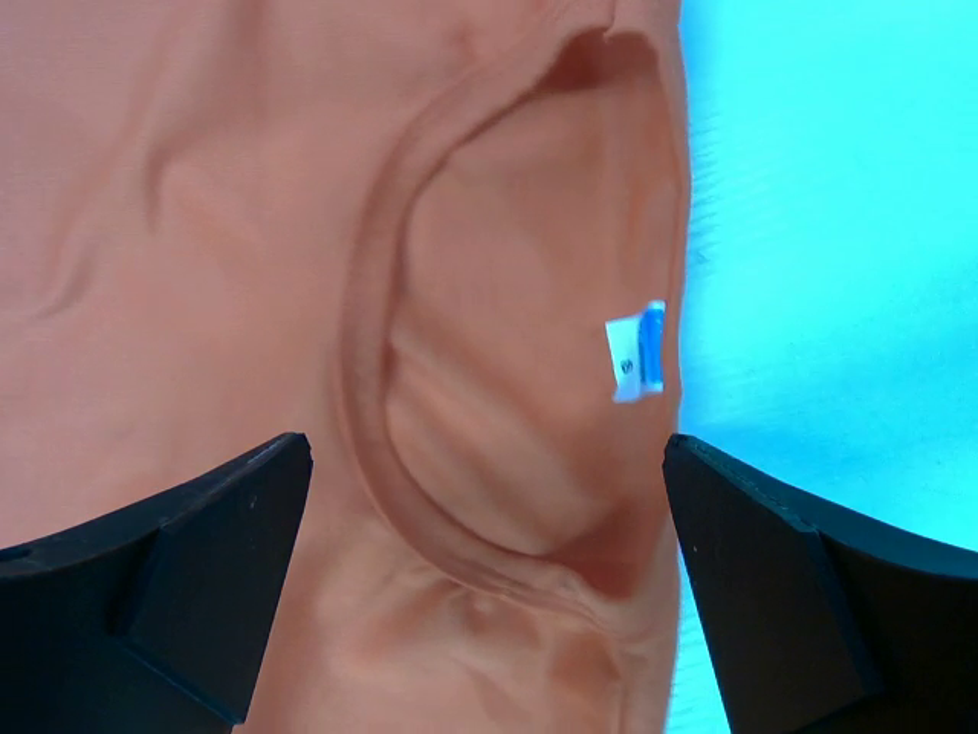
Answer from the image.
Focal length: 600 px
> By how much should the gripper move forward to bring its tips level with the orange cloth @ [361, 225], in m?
0.061 meters
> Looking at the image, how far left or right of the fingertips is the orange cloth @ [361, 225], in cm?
left: 3.5 centimeters
